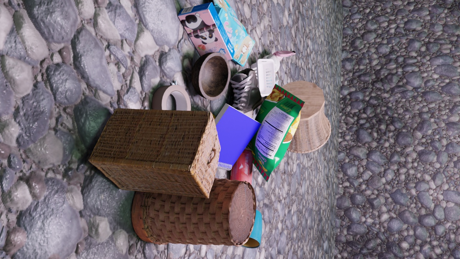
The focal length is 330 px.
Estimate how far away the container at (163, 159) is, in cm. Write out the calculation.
Edges: (93, 148), (218, 160)
Physical span: about 22.1 cm
Apparent span = sqrt((218 - 93)^2 + (160 - 148)^2) = 126 px
Distance = focal length * physical span / apparent span = 330 * 22.1 / 126 = 57.9 cm
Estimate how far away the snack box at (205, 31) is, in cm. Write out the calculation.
Edges: (203, 3), (229, 60)
Physical span: about 15.6 cm
Apparent span = sqrt((229 - 203)^2 + (60 - 3)^2) = 63 px
Distance = focal length * physical span / apparent span = 330 * 15.6 / 63 = 81.7 cm
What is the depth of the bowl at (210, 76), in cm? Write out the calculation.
Edges: (210, 52), (210, 100)
Physical span: about 12.3 cm
Apparent span = 100 - 52 = 48 px
Distance = focal length * physical span / apparent span = 330 * 12.3 / 48 = 84.6 cm
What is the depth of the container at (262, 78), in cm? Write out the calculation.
Edges: (258, 59), (271, 92)
Physical span: about 12.9 cm
Apparent span = sqrt((271 - 258)^2 + (92 - 59)^2) = 35 px
Distance = focal length * physical span / apparent span = 330 * 12.9 / 35 = 121.6 cm
